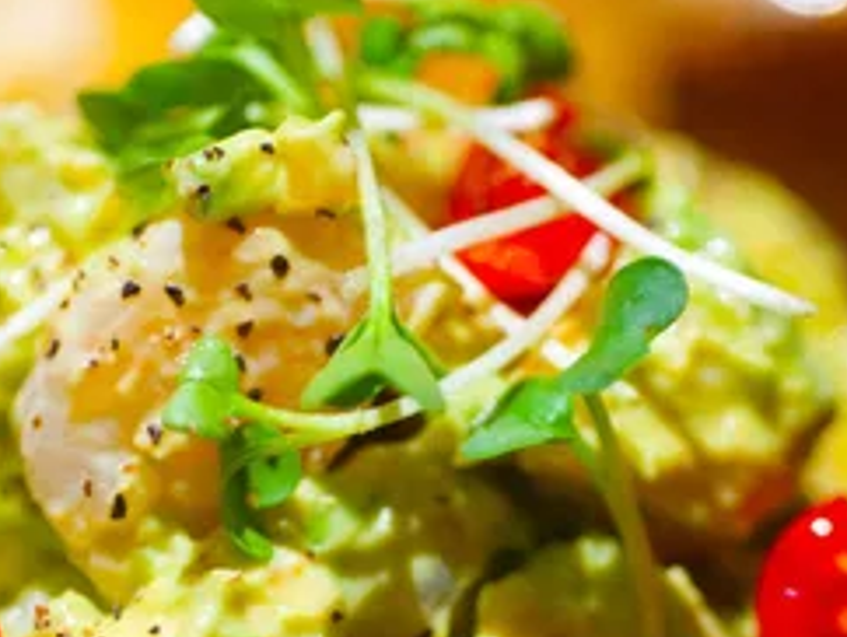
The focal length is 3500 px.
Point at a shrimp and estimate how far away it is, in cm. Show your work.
Location: (145, 362)
Opposite edges: (47, 516), (302, 215)
Apparent size = sqrt((302 - 47)**2 + (516 - 215)**2) = 394 px
Actual size ~ 3.1 cm
Distance from the camera = focal length * actual size / apparent size = 3500 * 3.1 / 394 = 27.5 cm
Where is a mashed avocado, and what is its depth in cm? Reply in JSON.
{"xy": [365, 523], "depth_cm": 26.9}
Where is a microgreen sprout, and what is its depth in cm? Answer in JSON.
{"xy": [610, 470], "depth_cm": 27.2}
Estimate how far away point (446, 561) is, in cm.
27.3
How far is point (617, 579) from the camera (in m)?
0.275
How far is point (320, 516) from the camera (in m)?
0.269
